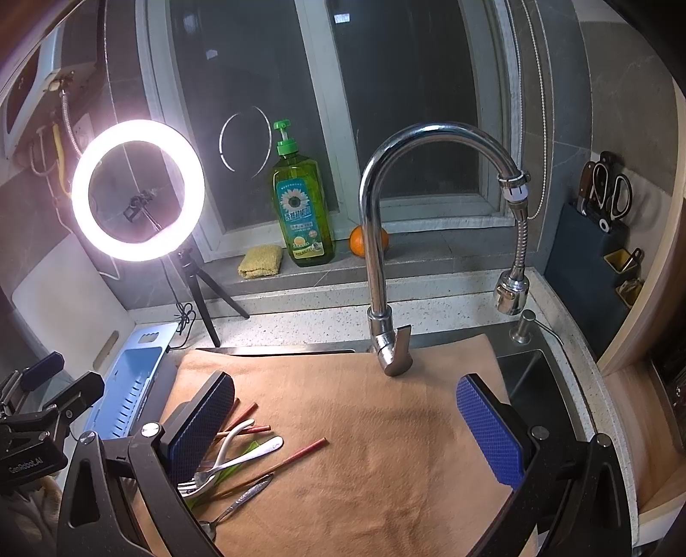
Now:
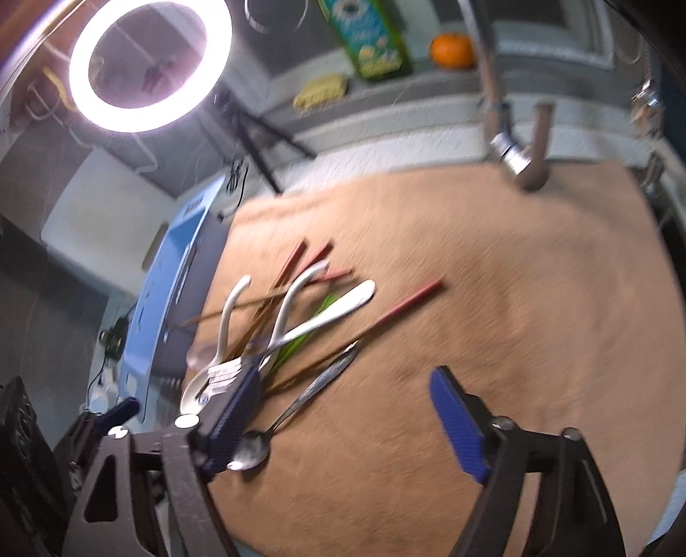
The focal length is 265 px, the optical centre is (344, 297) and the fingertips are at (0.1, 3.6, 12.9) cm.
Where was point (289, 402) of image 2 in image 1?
[228, 505]
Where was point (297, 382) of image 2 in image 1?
[233, 493]
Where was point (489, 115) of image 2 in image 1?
[373, 319]
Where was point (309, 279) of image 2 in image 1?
[241, 430]
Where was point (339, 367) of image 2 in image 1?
[260, 487]
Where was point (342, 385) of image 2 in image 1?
[262, 497]
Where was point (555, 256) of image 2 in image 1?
[405, 422]
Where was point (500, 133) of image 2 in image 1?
[381, 332]
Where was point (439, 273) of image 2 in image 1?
[324, 435]
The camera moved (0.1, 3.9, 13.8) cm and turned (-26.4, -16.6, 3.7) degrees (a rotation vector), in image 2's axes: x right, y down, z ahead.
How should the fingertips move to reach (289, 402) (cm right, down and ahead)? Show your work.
Same point in image 1: (228, 505)
Lens distortion: too large to triangulate
Estimated depth ≈ 21.3 cm
Right of the camera ≈ -4.7 cm
Down from the camera ≈ 9.1 cm
From the fingertips = (right, down, depth) - fingertips = (-4.7, 9.1, 21.3) - (0.1, 3.6, 12.9) = (-4.8, 5.5, 8.4) cm
Would closing now pinch that exact spot? no
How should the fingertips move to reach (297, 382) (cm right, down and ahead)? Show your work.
Same point in image 1: (233, 493)
Lens distortion: too large to triangulate
Estimated depth ≈ 21.8 cm
Right of the camera ≈ -4.0 cm
Down from the camera ≈ 7.3 cm
From the fingertips = (right, down, depth) - fingertips = (-4.0, 7.3, 21.8) - (0.1, 3.6, 12.9) = (-4.1, 3.7, 8.9) cm
Would closing now pinch that exact spot? no
